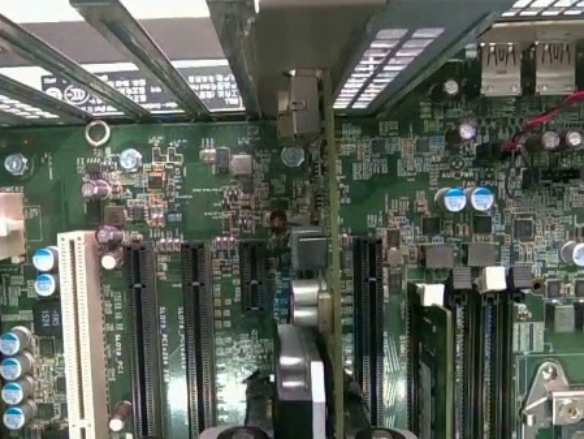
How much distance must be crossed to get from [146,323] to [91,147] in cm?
6.6

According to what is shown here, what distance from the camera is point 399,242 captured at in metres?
0.19

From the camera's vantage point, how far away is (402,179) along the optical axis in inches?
7.31

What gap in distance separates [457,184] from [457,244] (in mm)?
22

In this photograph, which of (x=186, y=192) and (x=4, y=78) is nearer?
(x=4, y=78)

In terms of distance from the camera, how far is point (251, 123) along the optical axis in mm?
184

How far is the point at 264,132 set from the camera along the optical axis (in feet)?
0.60

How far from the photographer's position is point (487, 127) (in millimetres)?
184

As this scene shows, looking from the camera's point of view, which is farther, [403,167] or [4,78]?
[403,167]

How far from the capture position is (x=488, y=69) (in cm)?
16.9

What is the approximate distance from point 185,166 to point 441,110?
9.4 cm

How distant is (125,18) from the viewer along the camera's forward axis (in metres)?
0.09

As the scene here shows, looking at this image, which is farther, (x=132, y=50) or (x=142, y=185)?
(x=142, y=185)

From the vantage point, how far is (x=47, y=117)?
167 mm

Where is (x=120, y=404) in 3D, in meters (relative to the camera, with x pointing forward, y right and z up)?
(0.183, -0.063, -0.068)

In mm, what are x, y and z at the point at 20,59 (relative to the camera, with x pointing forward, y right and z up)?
(106, -57, 34)

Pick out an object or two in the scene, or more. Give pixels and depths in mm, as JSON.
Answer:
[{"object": "green motherboard", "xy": [212, 192], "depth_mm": 184}, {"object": "silver end bracket", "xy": [305, 108], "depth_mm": 128}]

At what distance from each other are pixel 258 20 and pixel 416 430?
6.21 inches
